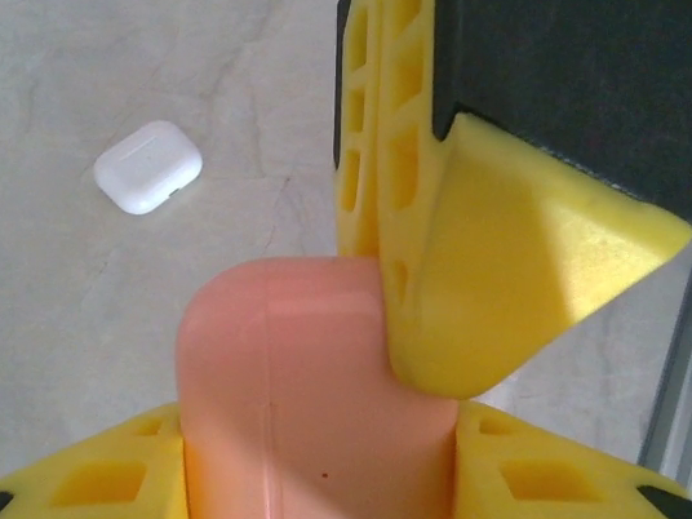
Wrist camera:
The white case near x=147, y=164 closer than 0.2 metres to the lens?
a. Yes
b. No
b
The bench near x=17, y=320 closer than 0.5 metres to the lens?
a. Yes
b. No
a
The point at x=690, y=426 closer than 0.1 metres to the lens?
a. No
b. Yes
a
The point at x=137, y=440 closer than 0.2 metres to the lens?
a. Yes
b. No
a
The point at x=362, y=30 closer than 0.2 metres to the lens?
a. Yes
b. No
a
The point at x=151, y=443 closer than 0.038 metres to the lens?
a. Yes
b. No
b
